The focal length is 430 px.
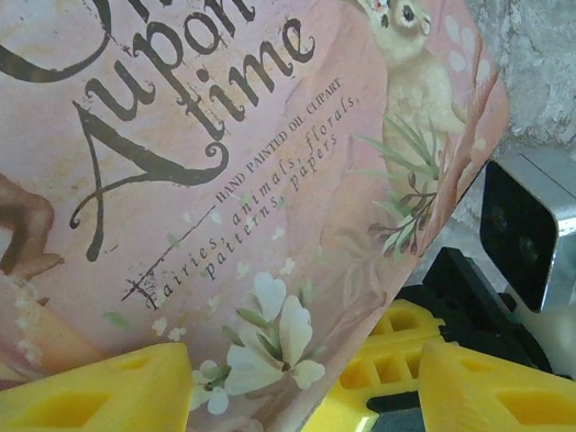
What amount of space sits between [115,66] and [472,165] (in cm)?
11.1

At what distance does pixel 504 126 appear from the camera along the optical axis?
5.81 inches

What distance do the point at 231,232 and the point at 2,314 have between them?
4.6 centimetres

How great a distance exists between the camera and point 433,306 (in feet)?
0.555

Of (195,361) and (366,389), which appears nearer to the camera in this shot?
(195,361)

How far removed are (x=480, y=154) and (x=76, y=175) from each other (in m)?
0.121

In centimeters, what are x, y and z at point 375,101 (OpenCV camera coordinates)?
(2.4, -3.2, 11.9)

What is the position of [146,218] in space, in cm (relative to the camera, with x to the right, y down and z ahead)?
(-2.9, 0.0, 8.9)

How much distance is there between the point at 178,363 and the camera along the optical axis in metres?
0.087

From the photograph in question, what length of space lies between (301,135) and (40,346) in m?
0.071

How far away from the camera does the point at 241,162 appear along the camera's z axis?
0.325 ft

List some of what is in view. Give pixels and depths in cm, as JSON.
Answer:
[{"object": "pink illustrated box", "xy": [161, 106], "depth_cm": 8.9}]

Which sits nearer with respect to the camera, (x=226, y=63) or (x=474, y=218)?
(x=226, y=63)

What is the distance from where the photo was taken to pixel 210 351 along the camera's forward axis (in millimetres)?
98

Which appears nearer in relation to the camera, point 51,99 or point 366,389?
point 51,99

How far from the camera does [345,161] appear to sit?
11.4 cm

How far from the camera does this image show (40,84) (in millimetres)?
77

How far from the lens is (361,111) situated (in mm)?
116
